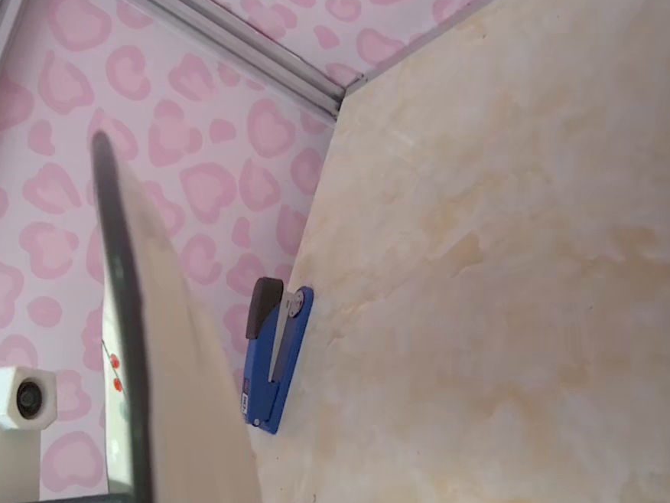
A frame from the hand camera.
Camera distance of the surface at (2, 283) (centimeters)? 51.6 centimeters
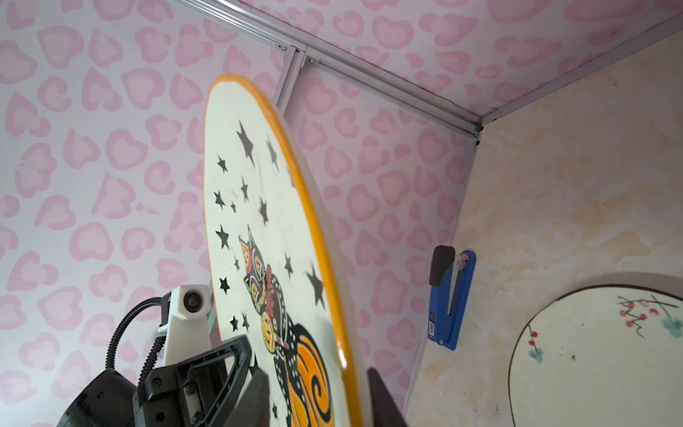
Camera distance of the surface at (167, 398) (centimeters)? 22.2 centimeters
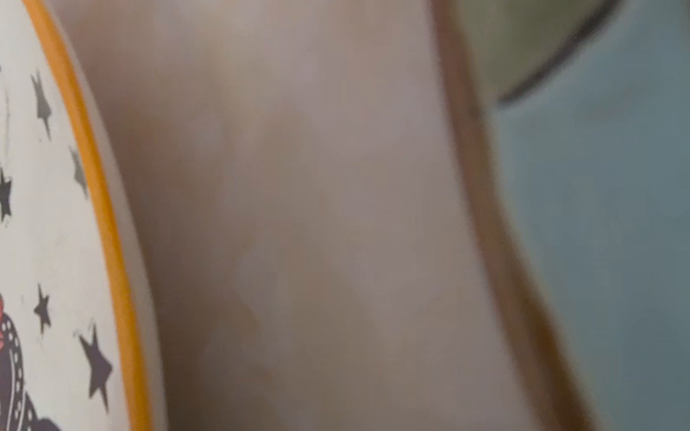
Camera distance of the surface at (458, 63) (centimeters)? 7.3 centimeters
